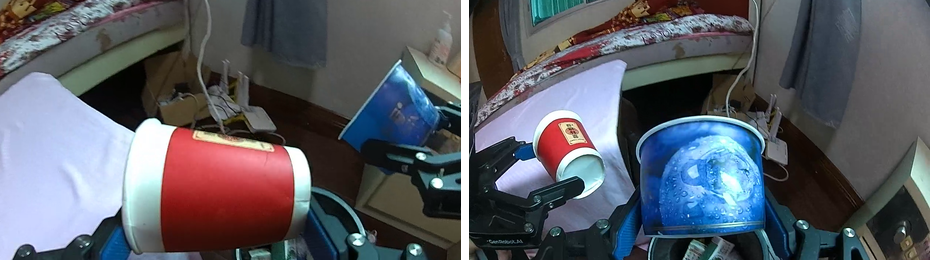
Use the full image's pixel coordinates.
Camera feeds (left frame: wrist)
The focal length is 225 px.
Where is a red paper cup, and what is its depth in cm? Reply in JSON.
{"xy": [216, 188], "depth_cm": 8.8}
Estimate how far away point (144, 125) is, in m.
0.100
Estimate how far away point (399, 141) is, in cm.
11.1
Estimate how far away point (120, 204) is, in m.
0.175
